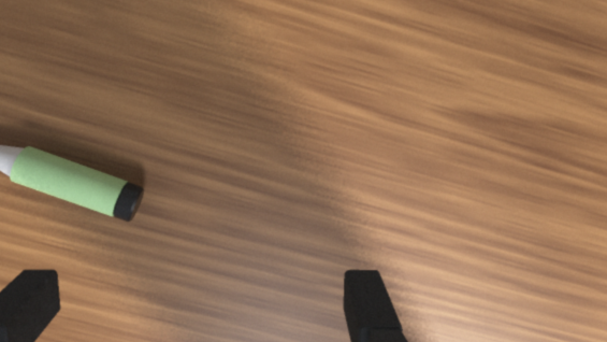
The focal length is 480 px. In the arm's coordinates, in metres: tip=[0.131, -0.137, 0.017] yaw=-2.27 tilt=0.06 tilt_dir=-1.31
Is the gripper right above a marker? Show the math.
Marker: at (62, 179)
Going straight down, the gripper lands at: (228, 189)
Gap right in the picture ≈ -0.074 m
Gap up in the picture ≈ 0.010 m
Picture right, in the arm's axes = (cos(yaw), sin(yaw)) = (cos(-2.27), sin(-2.27)) = (-0.644, -0.765)
Picture up, in the arm's axes = (-sin(yaw), cos(yaw)) = (0.765, -0.644)
Move = gap right × picture right + gap up × picture up = -0.074 × (-0.644, -0.765) + 0.010 × (0.765, -0.644) = (0.055, 0.050) m
Target = tip + move = (0.131, -0.137) + (0.055, 0.050) = (0.186, -0.087) m
Length of the move = √(0.055² + 0.050²) = 0.074 m
Lined up (within 0.02 m)? 0.074 ≥ 0.02, so no
